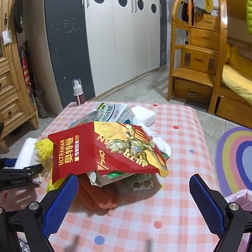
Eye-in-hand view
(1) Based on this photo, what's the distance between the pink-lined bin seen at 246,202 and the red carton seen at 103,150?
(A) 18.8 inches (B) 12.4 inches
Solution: A
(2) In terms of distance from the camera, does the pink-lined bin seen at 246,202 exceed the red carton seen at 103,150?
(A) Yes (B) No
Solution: A
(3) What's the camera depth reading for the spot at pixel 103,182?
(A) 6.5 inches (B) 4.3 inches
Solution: A
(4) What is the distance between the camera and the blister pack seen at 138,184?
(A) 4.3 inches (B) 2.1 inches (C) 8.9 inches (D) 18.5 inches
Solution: C
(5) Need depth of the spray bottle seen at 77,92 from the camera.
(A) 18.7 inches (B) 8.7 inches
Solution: A
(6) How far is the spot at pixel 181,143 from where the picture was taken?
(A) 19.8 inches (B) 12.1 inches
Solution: B
